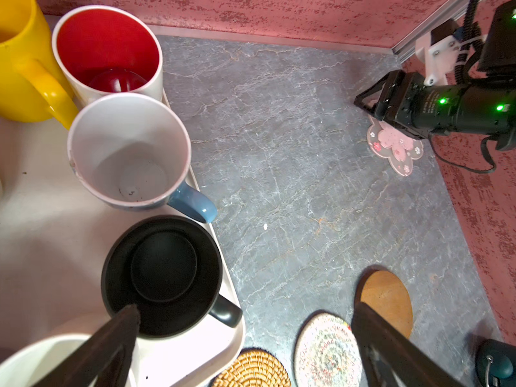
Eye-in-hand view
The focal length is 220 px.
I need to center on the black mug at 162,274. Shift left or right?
left
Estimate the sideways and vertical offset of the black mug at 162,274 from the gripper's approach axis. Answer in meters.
left by 0.088, down by 0.094
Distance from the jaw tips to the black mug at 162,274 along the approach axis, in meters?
0.114
